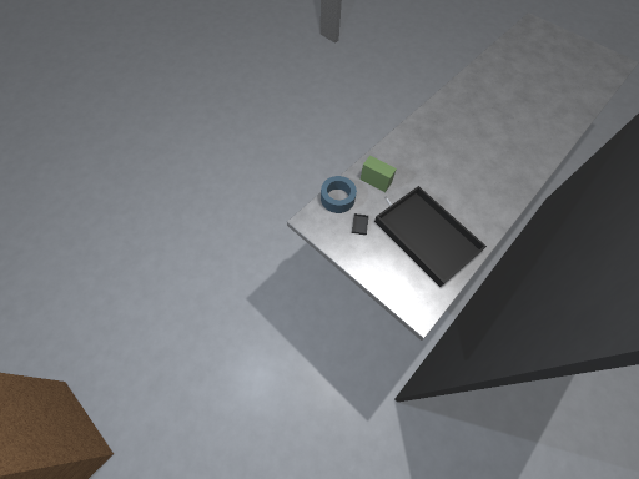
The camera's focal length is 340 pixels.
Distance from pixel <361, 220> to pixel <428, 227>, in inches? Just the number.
8.4

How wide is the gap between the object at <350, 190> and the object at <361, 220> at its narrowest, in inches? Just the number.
1.0

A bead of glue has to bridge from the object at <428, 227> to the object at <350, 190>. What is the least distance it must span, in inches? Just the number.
3.4

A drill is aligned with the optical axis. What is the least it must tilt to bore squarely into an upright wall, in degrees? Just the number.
62

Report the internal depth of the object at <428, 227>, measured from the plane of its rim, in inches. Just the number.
1.1

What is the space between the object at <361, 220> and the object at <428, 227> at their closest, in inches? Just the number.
0.8

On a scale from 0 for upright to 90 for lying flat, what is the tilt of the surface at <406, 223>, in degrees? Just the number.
90

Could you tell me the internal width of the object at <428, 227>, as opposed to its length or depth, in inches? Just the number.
7.0

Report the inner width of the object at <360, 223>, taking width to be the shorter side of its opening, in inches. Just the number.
1.7

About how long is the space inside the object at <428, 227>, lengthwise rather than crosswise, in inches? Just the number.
10.6

